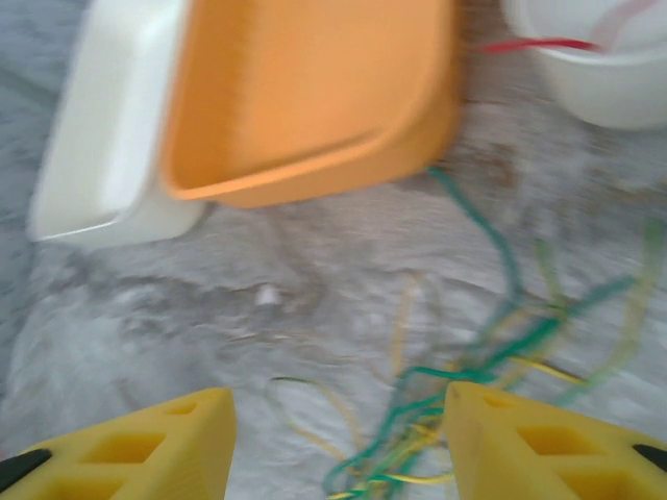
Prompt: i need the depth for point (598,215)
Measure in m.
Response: The depth is 0.209m.

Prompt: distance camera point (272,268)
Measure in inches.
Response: The camera is 13.3in from point (272,268).

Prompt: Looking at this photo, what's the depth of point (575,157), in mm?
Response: It's 222mm away.

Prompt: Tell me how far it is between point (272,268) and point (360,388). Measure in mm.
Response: It comes to 125mm.

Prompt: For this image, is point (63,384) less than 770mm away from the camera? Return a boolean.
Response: true

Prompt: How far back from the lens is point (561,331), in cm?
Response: I'd say 20.6cm.

